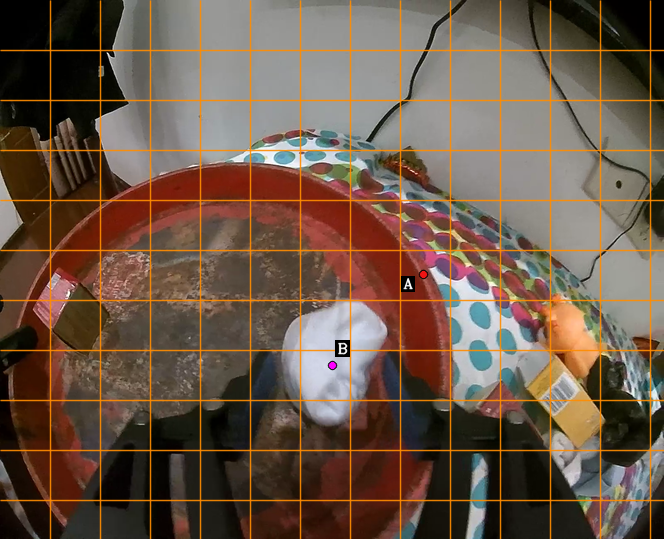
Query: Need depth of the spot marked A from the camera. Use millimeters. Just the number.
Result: 151
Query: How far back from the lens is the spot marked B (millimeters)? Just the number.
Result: 102
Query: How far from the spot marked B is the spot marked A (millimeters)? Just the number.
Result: 86
